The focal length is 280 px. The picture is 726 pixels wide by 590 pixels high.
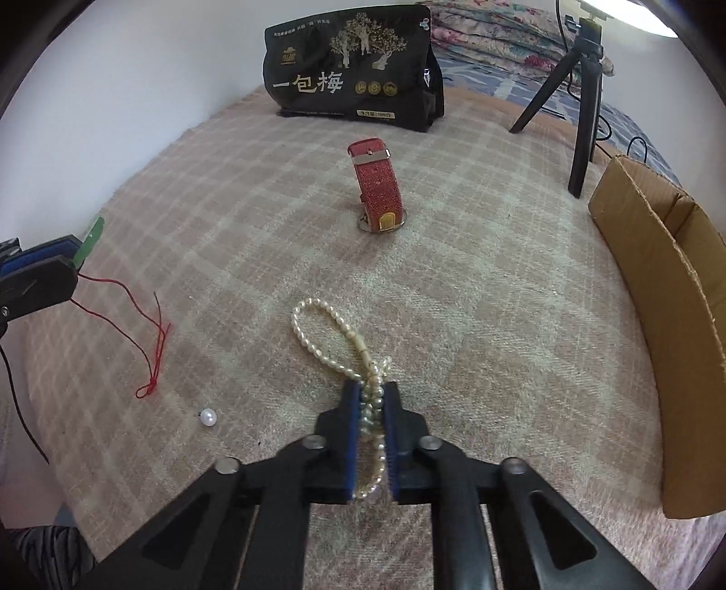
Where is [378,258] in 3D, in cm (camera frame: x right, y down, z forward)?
(0.8, -3.3, 16.1)

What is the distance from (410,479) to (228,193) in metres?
0.26

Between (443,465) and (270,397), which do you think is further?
(270,397)

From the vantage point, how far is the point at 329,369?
131mm

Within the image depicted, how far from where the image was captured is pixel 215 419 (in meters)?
0.12

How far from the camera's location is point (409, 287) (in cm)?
14.9

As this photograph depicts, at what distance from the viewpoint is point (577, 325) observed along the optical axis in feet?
0.42

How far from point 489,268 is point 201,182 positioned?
28.7 centimetres

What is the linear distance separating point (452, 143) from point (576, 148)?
0.13 metres

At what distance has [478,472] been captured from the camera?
0.219 feet

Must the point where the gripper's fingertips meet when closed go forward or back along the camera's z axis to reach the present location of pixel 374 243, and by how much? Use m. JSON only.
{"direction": "forward", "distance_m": 0.038}

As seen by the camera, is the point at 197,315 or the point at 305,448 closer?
the point at 305,448

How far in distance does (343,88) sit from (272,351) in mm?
308

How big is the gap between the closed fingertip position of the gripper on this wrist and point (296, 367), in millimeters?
37

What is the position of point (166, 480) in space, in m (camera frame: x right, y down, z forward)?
(-0.109, 0.091, 0.104)

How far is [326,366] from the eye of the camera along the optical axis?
132 millimetres

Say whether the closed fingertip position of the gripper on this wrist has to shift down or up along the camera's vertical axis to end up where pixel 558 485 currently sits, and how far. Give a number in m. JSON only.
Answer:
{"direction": "down", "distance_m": 0.043}

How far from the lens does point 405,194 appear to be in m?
0.19

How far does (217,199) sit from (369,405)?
0.726ft

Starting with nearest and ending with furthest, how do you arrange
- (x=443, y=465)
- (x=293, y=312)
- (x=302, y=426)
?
(x=443, y=465) < (x=302, y=426) < (x=293, y=312)

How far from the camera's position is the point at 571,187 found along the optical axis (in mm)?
196

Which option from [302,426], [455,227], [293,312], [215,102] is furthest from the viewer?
[215,102]

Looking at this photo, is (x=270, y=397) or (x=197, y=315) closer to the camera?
(x=270, y=397)

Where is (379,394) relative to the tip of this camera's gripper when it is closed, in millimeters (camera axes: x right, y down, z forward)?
(5, -2, -10)

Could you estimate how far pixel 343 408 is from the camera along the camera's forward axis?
0.323ft

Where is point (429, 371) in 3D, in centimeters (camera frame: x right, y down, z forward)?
(3.0, 2.6, 12.6)

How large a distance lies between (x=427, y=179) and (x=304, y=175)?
0.339 feet
